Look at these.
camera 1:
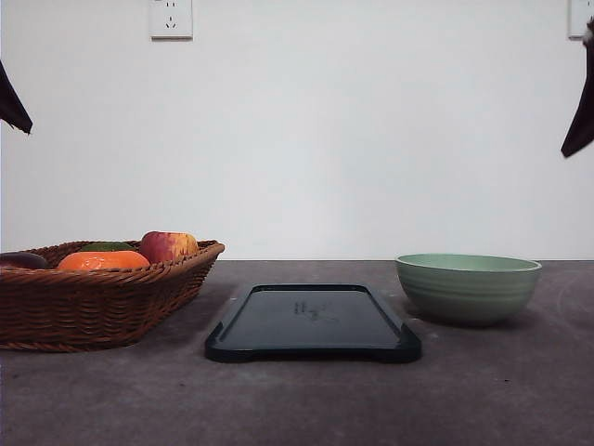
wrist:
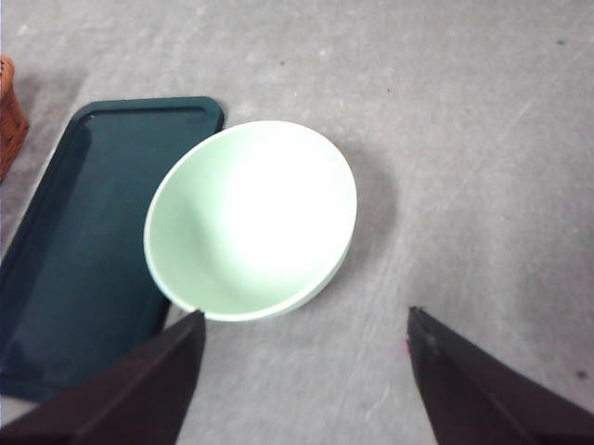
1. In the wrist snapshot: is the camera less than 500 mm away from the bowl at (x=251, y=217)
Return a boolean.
True
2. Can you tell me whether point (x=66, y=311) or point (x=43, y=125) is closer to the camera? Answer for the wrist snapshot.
Point (x=66, y=311)
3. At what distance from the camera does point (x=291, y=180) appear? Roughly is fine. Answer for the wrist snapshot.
Approx. 321 mm
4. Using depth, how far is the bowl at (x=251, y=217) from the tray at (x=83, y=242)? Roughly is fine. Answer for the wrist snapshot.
Approx. 141 mm
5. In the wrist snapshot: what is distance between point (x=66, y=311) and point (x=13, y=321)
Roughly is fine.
Approx. 47 mm
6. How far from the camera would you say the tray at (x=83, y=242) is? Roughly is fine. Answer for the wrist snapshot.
Approx. 342 mm
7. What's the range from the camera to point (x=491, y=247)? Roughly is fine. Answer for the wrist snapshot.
Approx. 266 mm
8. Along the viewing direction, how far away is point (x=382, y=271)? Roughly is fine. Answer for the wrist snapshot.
Approx. 276 mm
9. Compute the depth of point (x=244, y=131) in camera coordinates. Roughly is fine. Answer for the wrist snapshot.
Approx. 290 mm
